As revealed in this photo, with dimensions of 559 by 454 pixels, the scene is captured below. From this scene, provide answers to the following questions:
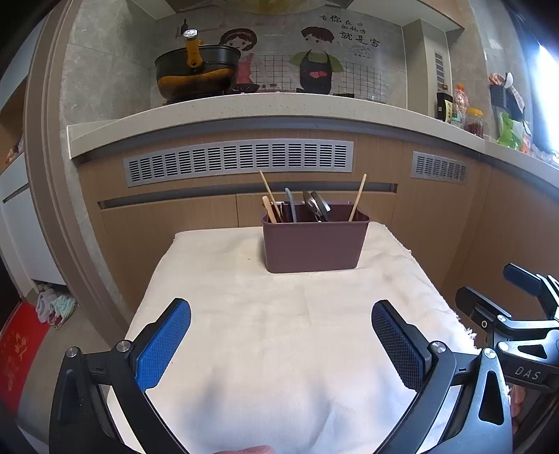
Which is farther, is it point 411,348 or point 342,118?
point 342,118

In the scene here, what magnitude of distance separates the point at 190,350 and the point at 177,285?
5.76 inches

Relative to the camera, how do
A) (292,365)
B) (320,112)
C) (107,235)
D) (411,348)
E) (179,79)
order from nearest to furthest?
(411,348) → (292,365) → (320,112) → (179,79) → (107,235)

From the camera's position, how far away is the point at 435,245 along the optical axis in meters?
0.654

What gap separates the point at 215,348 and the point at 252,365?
0.056 m

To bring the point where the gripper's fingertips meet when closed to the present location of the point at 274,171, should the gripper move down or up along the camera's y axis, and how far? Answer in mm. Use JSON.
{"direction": "up", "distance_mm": 187}

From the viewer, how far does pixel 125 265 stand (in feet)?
1.904

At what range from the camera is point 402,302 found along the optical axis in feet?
1.016

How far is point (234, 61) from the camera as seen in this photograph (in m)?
0.533

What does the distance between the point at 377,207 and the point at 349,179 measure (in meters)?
0.123

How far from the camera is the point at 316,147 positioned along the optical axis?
1.556 feet

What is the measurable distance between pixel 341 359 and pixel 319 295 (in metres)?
0.124

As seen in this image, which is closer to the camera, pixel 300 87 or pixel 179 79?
pixel 179 79

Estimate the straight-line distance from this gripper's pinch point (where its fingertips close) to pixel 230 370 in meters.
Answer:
0.174

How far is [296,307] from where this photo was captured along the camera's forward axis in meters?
0.320

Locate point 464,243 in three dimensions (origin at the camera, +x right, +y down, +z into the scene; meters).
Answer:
(0.752, 0.029, 0.640)

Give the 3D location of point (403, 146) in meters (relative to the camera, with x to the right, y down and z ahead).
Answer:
(0.334, -0.244, 0.480)

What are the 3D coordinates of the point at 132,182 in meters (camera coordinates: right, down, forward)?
(-0.393, -0.143, 0.462)

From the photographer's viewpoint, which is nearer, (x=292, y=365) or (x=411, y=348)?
(x=411, y=348)

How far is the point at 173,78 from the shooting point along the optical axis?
1.542 ft

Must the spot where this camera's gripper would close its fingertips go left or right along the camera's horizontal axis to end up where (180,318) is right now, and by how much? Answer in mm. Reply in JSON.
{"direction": "left", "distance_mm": 53}

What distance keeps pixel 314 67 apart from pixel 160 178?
0.890 metres

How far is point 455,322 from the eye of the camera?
0.814 feet

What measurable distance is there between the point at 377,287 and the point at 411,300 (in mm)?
68

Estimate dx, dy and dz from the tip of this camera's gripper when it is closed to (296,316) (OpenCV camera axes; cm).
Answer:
(2.4, 8.5, 17.4)

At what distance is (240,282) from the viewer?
37.0 centimetres

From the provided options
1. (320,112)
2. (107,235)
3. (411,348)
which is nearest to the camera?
(411,348)
